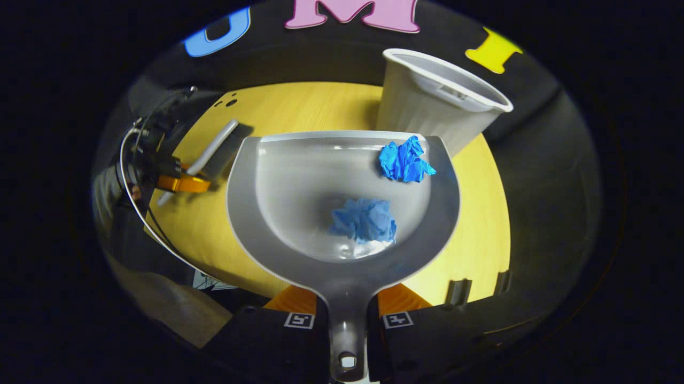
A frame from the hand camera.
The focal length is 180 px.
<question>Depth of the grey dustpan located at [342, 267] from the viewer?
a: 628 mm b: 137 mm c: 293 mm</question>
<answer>b</answer>
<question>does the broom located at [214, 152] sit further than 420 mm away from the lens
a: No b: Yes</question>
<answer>a</answer>
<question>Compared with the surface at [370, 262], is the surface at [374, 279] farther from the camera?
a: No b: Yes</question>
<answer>a</answer>
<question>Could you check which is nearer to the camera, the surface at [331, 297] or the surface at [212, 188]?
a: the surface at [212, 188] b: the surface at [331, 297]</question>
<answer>b</answer>
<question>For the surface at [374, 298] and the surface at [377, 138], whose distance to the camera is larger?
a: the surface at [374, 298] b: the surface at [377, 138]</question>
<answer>b</answer>
